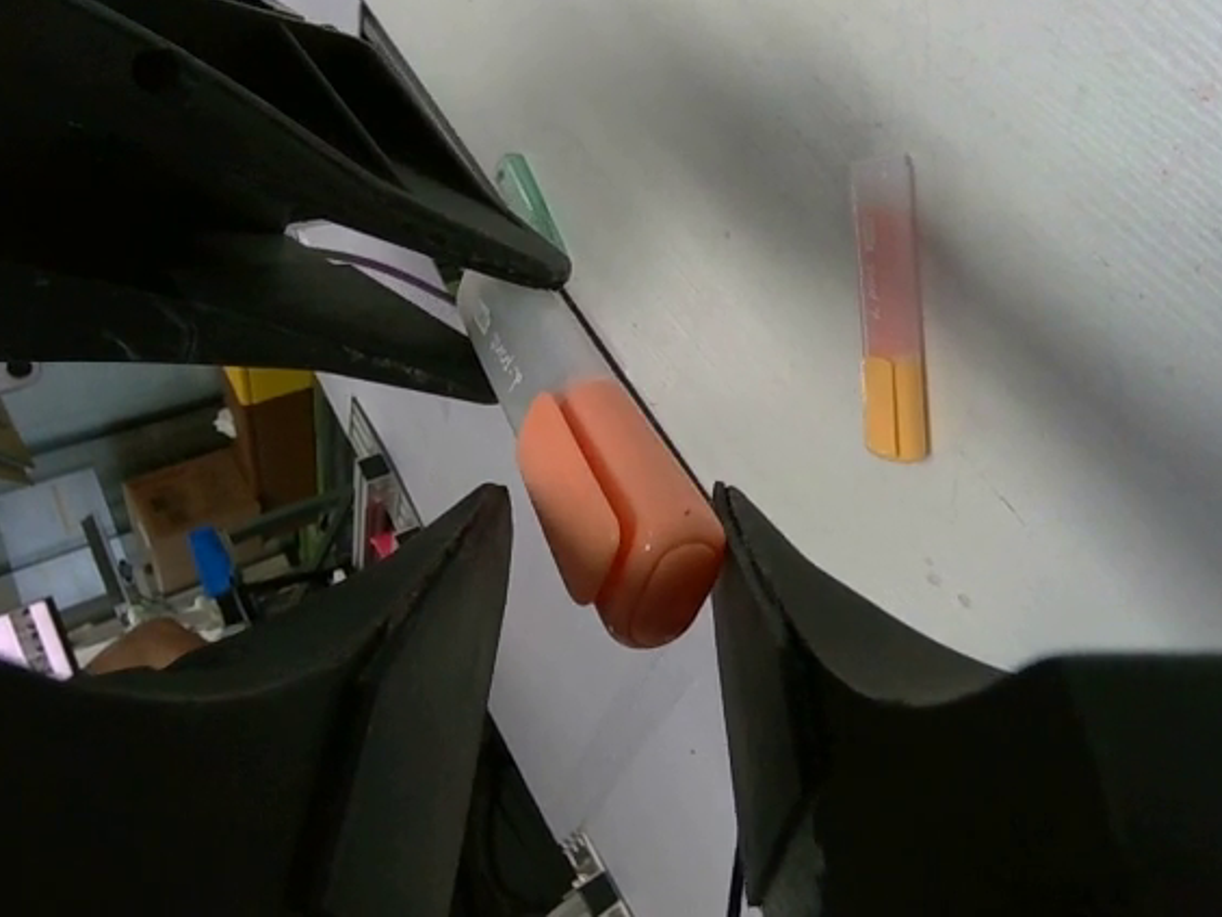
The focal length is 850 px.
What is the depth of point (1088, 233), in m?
0.261
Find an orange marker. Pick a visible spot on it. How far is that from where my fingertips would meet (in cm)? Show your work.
Where the fingertips would meet: at (610, 504), depth ≈ 14.9 cm
Orange marker: at (885, 207), depth ≈ 31.7 cm
Forward = object depth - fingertip depth = 31.7 - 14.9 = 16.8 cm
Right of the fingertips ≈ 9.5 cm
Down from the fingertips ≈ -9.2 cm
Distance = sqrt(forward^2 + right^2 + down^2) = sqrt(16.8^2 + 9.5^2 + (-9.2)^2) = 21.4 cm
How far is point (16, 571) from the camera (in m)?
4.295
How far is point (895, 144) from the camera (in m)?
0.308
